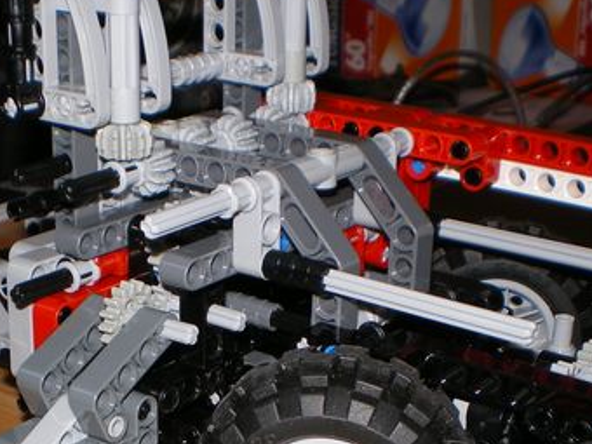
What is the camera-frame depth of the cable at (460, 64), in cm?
65.0
